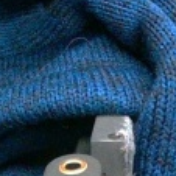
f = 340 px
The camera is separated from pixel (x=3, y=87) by 9cm.
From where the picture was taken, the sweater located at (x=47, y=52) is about 10cm away.
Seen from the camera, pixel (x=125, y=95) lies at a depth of 8cm.
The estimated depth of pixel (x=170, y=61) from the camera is 8cm.
